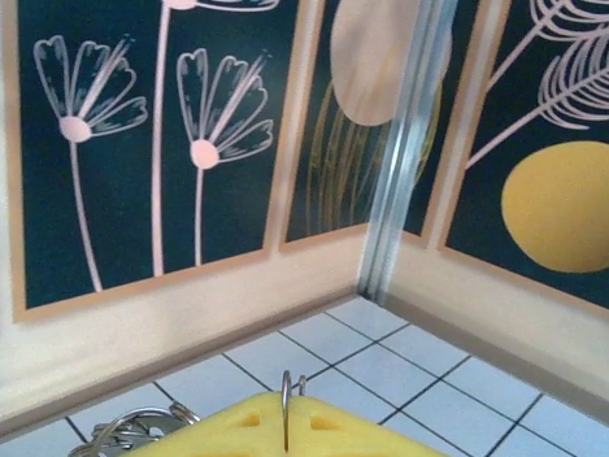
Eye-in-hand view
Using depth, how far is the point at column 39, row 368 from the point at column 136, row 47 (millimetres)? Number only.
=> 316
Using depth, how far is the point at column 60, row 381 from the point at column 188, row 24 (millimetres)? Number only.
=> 375
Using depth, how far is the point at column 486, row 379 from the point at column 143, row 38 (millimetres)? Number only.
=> 581
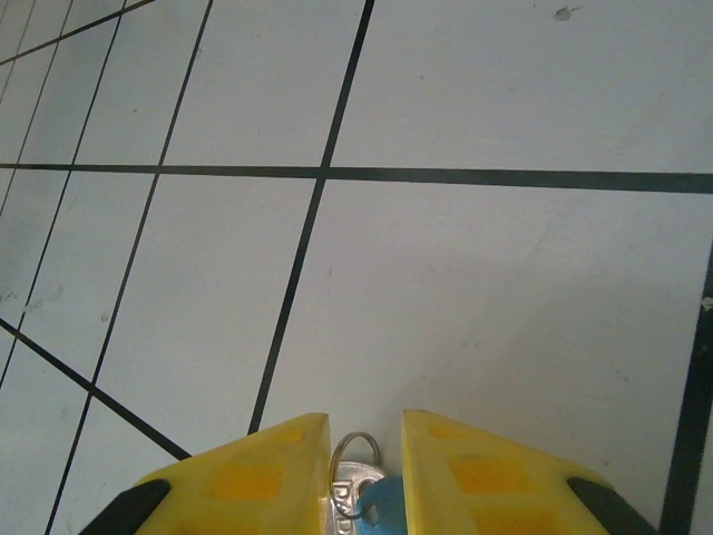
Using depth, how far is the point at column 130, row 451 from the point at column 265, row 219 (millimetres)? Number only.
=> 101
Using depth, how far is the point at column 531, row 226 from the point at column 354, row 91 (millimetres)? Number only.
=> 73
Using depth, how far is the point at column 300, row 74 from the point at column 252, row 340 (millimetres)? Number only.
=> 94
